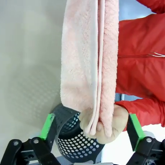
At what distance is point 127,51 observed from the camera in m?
0.511

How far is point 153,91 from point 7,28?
2.095 ft

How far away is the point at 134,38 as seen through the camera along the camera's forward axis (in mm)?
478

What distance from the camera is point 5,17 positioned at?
1.421 ft

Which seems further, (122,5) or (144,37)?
(122,5)

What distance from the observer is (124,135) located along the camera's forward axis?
92.6 centimetres

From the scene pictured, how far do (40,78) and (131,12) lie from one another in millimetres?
2128

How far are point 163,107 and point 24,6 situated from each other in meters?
0.720

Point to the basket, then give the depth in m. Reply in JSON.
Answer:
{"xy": [72, 139], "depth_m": 0.632}

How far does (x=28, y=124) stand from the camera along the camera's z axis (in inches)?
21.71

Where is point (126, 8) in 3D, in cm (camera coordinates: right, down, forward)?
(73.9, -127.5, 190.5)

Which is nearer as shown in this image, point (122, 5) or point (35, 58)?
point (35, 58)

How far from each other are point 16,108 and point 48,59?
0.847 ft

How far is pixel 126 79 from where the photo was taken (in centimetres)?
56.0

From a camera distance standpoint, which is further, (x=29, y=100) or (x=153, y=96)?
(x=29, y=100)

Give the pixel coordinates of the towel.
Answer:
[90,49]

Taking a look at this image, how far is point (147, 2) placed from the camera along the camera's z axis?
1.369 ft

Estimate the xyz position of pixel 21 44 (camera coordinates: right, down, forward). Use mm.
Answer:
(-254, -157, 491)

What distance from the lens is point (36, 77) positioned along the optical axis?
54.4 centimetres
